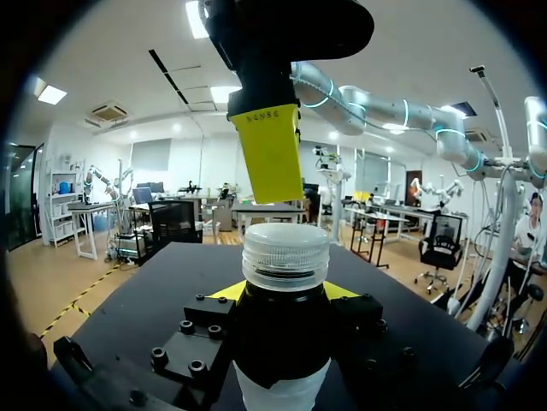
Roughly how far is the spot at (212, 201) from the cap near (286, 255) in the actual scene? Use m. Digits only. 4.00
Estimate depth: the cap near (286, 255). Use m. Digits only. 0.07
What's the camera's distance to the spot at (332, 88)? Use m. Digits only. 0.42
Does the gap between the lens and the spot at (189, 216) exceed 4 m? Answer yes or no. no
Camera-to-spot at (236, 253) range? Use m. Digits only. 0.59
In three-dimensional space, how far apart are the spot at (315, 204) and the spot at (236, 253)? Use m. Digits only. 3.59
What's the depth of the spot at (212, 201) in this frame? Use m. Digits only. 3.77
